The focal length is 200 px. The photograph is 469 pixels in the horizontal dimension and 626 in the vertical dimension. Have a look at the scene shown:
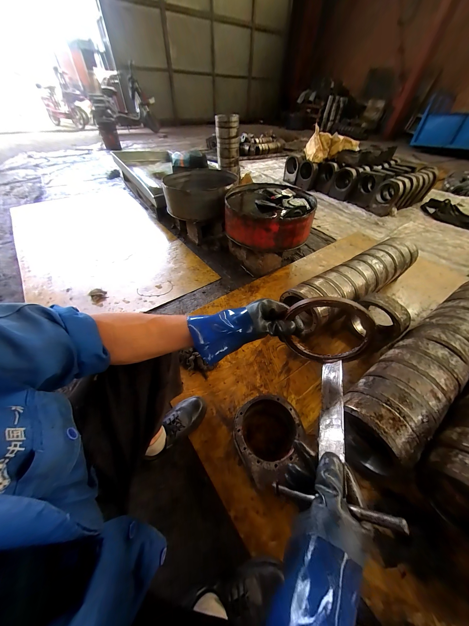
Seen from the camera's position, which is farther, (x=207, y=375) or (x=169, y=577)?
(x=207, y=375)

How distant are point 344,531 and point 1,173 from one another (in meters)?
2.830

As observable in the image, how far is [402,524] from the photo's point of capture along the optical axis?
0.201m

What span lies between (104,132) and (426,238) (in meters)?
3.111

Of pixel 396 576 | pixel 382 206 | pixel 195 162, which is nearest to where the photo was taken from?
pixel 396 576

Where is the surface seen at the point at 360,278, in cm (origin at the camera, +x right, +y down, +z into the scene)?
(61.4, -16.9, 98.7)

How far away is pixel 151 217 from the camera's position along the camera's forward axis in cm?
166.7

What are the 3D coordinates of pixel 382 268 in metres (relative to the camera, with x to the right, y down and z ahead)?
(0.758, -0.228, 1.038)

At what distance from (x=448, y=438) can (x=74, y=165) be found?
3047 mm

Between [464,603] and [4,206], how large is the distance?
282.1cm

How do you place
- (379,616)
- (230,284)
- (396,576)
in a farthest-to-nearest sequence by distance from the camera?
(230,284)
(396,576)
(379,616)

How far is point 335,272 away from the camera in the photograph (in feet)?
3.316

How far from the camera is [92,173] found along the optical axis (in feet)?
6.032

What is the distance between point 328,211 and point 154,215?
63.33 inches

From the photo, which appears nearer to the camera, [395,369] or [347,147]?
[395,369]

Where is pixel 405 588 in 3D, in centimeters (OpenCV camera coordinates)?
(43.8, 70.4, 51.7)

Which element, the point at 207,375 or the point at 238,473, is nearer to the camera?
the point at 238,473

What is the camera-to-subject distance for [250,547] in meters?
0.560

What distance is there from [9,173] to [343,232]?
9.348ft

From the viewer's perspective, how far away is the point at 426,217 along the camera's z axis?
1.954 m

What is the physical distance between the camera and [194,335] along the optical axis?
0.371 m

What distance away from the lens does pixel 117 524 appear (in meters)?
0.303

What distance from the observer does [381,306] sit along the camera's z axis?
0.851m
